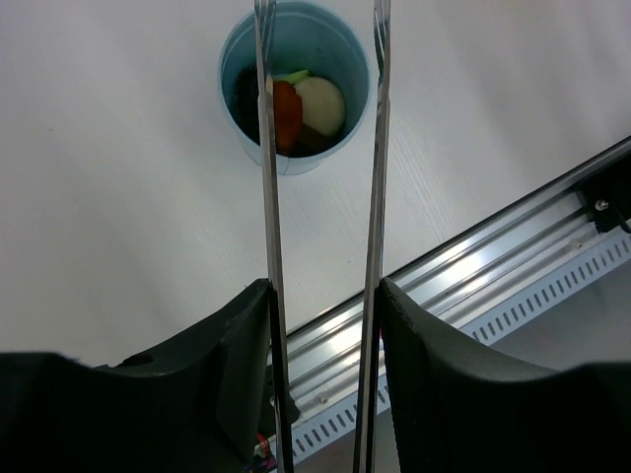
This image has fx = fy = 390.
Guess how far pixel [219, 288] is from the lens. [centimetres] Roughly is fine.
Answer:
42
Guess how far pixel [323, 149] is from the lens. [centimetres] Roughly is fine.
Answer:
35
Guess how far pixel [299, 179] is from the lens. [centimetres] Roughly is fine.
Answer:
42
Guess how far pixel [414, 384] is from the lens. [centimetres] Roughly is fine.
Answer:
9
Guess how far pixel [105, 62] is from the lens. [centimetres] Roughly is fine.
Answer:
38
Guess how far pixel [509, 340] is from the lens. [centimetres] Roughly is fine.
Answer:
47
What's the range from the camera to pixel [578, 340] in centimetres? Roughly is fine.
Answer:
48
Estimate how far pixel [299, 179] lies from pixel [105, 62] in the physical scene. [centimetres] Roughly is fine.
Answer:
23
